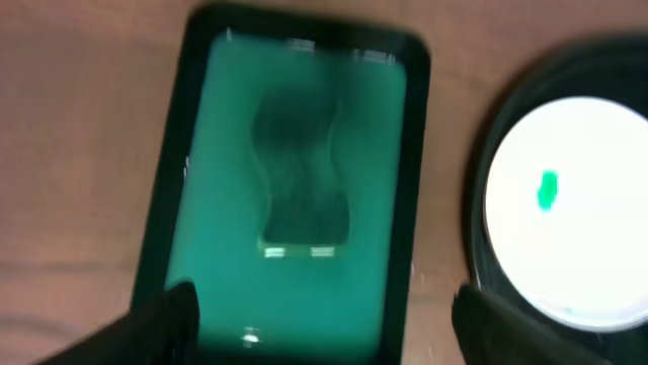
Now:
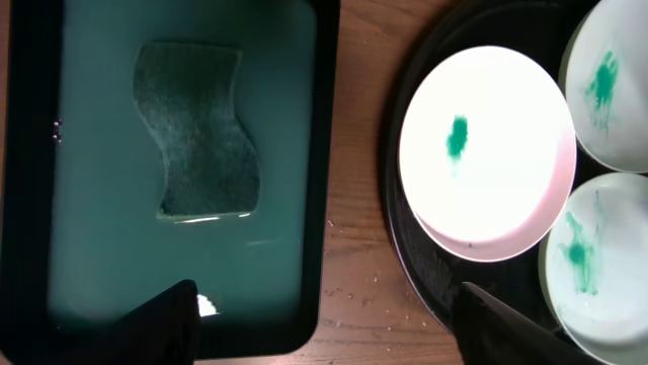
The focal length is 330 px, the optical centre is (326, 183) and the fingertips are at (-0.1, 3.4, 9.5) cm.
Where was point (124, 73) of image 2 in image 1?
[244, 119]
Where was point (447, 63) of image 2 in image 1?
[536, 113]
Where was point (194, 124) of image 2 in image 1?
[297, 164]
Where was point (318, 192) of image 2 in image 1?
[404, 233]
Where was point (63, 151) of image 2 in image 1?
[189, 183]
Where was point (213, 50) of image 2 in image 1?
[317, 100]
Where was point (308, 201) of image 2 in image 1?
[394, 241]
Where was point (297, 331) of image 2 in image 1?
out of view
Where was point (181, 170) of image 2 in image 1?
[282, 205]
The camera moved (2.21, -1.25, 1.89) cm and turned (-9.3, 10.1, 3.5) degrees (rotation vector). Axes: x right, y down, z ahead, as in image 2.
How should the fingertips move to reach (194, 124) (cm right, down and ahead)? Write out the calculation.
In image 1: (297, 164)
Lens distortion: small
Without the rotation = (297, 164) rotated by (9.3, -10.1, -3.5) degrees = (232, 111)
Disparity in x = 232 - 194 = 38 px
Pixels from centre = 232 - 326 = -94 px
Depth = (focal length × move right - pixels from centre × move ahead) / disparity = (330 × 2.21 - (-94) × 1.89) / 38 = (729.3 - (-177.66)) / 38 = 906.96 / 38 = 23.9 cm
Right of the camera = (x - centre x) × depth / focal length = (194 - 326) × 23.9 / 330 = -9.6 cm
Down from the camera = (y - centre y) × depth / focal length = (124 - 183) × 23.9 / 330 = -4.3 cm
Offset = (right, down, depth) - fingertips = (-9.6, -4.3, 23.9) - (-0.1, 3.4, 9.5) = (-9.5, -7.7, 14.4) cm
Between the fingers? no
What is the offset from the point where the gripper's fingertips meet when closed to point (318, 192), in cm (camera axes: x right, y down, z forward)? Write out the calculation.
In image 1: (404, 233)
Lens distortion: small
Without the rotation = (404, 233) rotated by (9.3, -10.1, -3.5) degrees = (345, 175)
Disparity in x = 345 - 318 = 27 px
Pixels from centre = 345 - 326 = 19 px
Depth = (focal length × move right - pixels from centre × move ahead) / disparity = (330 × 2.21 - 19 × 1.89) / 27 = (729.3 - 35.91) / 27 = 693.39 / 27 = 25.7 cm
Right of the camera = (x - centre x) × depth / focal length = (318 - 326) × 25.7 / 330 = -0.6 cm
Down from the camera = (y - centre y) × depth / focal length = (192 - 183) × 25.7 / 330 = 0.7 cm
Offset = (right, down, depth) - fingertips = (-0.6, 0.7, 25.7) - (-0.1, 3.4, 9.5) = (-0.5, -2.7, 16.2) cm
Between the fingers? no
